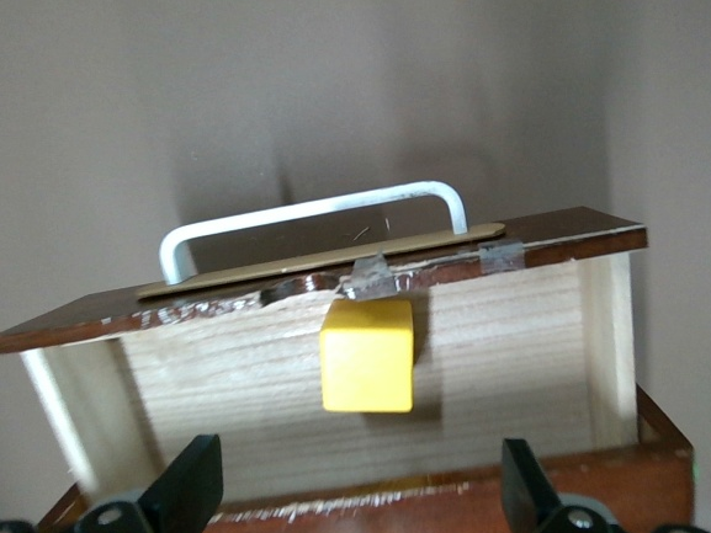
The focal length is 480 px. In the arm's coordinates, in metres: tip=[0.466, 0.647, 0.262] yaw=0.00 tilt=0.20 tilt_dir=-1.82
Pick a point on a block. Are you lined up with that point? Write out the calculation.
Block: at (365, 335)
Where the gripper would land: (382, 341)
Error right in the picture ≈ -0.009 m
Error up in the picture ≈ 0.003 m
Picture right, in the arm's axes = (cos(yaw), sin(yaw)) = (cos(0.00), sin(0.00)) = (1.000, 0.000)
Picture up, in the arm's axes = (-sin(yaw), cos(yaw)) = (0.000, 1.000)
Move = error right × picture right + error up × picture up = -0.009 × (1.000, 0.000) + 0.003 × (0.000, 1.000) = (-0.009, 0.003) m
New position = tip + move = (0.466, 0.647) + (-0.009, 0.003) = (0.457, 0.650) m
Distance to move = √((-0.009)² + 0.003²) = 0.009 m
Lined up (within 0.02 m)? 0.009 < 0.02, so yes
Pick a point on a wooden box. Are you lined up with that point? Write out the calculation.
Wooden box: at (524, 318)
Where the gripper would land: (382, 341)
Error right in the picture ≈ 0.084 m
Error up in the picture ≈ -0.009 m, ignoring height (the point only appears above the landing spot because of the viewpoint)
Picture right, in the arm's axes = (cos(yaw), sin(yaw)) = (cos(0.00), sin(0.00)) = (1.000, 0.000)
Picture up, in the arm's axes = (-sin(yaw), cos(yaw)) = (0.000, 1.000)
Move = error right × picture right + error up × picture up = 0.084 × (1.000, 0.000) + (-0.009) × (0.000, 1.000) = (0.084, -0.009) m
New position = tip + move = (0.466, 0.647) + (0.084, -0.009) = (0.550, 0.638) m
Distance to move = √(0.084² + (-0.009)²) = 0.084 m
Lined up (within 0.02 m)? 0.084 ≥ 0.02, so no
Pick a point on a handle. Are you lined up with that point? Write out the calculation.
Handle: at (174, 261)
Where the gripper would land: (382, 341)
Error right in the picture ≈ -0.113 m
Error up in the picture ≈ 0.038 m
Picture right, in the arm's axes = (cos(yaw), sin(yaw)) = (cos(0.00), sin(0.00)) = (1.000, 0.000)
Picture up, in the arm's axes = (-sin(yaw), cos(yaw)) = (0.000, 1.000)
Move = error right × picture right + error up × picture up = -0.113 × (1.000, 0.000) + 0.038 × (0.000, 1.000) = (-0.113, 0.038) m
New position = tip + move = (0.466, 0.647) + (-0.113, 0.038) = (0.353, 0.685) m
Distance to move = √((-0.113)² + 0.038²) = 0.119 m
Lined up (within 0.02 m)? 0.119 ≥ 0.02, so no
